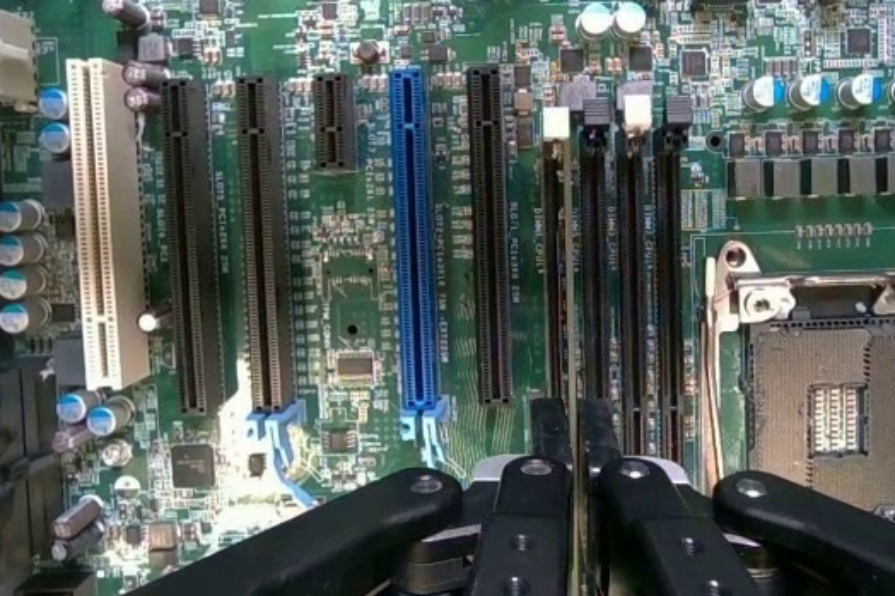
Prompt: Depth to the white socket near (106,224), please. Give it in centimeters.
Response: 17 centimetres

Prompt: How big is the white socket near (106,224) along its longest side? Give it in centimeters.
Response: 8 centimetres

Prompt: How far is the blue socket near (417,241) away from the silver processor socket near (834,402)? Give it in centimeters.
Response: 12 centimetres

Prompt: Quick one: depth of the silver processor socket near (834,402)? Give it in centimeters.
Response: 19 centimetres

